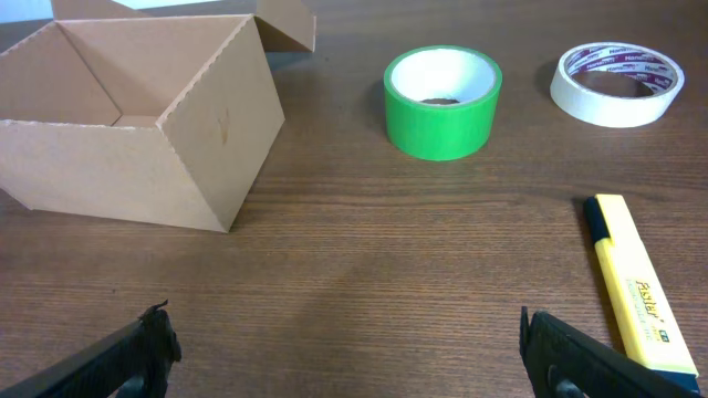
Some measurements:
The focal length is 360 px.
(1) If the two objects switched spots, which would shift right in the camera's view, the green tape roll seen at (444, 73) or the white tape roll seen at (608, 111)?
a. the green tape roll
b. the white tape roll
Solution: a
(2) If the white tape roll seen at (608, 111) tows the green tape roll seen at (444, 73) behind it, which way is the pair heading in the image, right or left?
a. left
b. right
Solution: b
